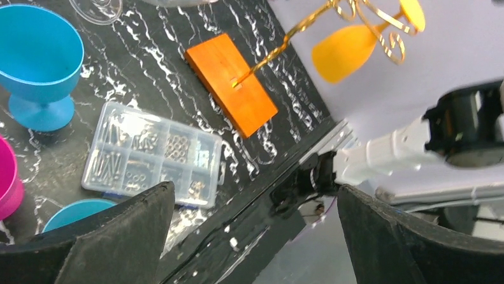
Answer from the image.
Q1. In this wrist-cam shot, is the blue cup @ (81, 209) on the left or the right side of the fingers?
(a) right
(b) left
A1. b

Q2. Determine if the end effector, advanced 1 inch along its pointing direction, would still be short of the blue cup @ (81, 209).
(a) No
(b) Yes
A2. b

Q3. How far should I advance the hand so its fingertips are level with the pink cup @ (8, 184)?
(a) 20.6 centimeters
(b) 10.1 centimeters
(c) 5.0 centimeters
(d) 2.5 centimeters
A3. c

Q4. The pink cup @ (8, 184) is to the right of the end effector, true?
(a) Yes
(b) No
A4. b

